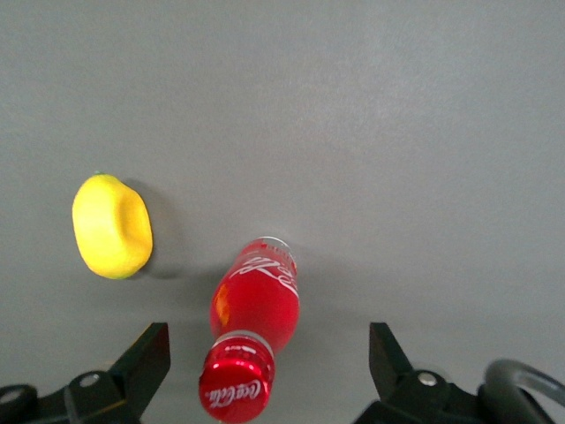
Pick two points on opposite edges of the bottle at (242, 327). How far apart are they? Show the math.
Actual size ≈ 3.8 cm
Opposite edges: (210, 317), (287, 342)
Size in pixels = √((287 - 210)² + (342 - 317)²) = 81 px
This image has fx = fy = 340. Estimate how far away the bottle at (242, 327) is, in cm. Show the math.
Depth = focal length × actual size / size in pixels = 340 × 3.8 / 81 = 16.0 cm
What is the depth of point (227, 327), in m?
0.141
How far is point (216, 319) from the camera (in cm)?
15.6
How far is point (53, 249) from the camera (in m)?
0.294
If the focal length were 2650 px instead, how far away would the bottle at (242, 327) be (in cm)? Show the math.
Depth = focal length × actual size / size in pixels = 2650 × 3.8 / 81 = 124.3 cm
